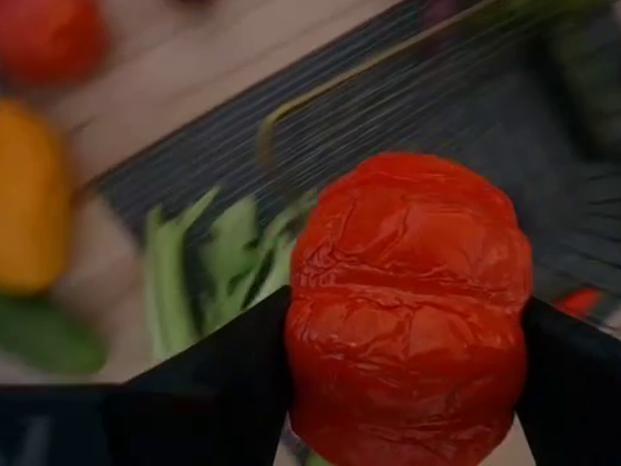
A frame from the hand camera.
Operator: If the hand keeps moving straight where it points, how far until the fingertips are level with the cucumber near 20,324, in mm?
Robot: That'd be 140 mm.
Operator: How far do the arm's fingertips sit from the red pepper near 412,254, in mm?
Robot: About 33 mm from the red pepper near 412,254.
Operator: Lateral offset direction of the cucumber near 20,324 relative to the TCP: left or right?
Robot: The answer is left.
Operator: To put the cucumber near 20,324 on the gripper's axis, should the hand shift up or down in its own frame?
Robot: It's down.
